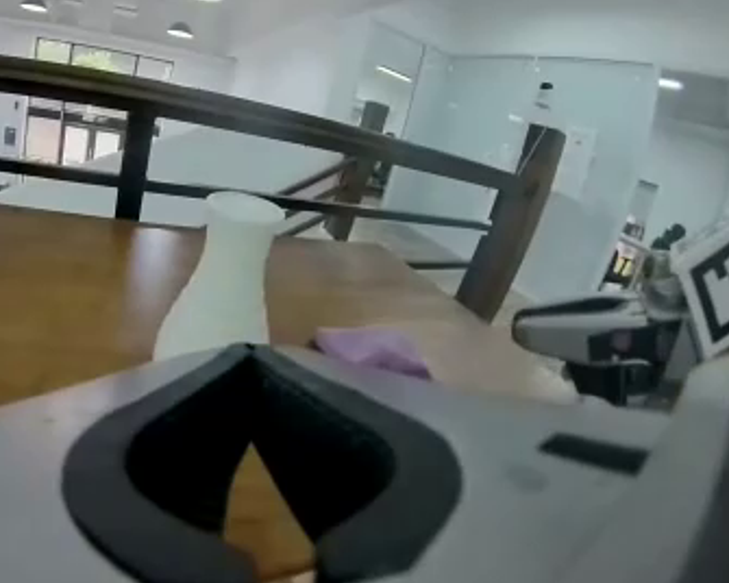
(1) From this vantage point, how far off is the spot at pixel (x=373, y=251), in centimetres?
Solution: 89.2 cm
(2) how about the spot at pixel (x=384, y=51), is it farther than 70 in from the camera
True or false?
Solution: true
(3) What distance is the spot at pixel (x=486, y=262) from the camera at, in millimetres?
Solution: 1648 mm
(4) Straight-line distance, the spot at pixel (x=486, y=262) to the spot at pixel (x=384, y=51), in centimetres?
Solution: 321.3 cm
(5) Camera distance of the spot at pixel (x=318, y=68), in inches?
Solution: 120.5 in
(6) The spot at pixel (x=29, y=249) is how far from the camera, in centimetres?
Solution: 32.7 cm
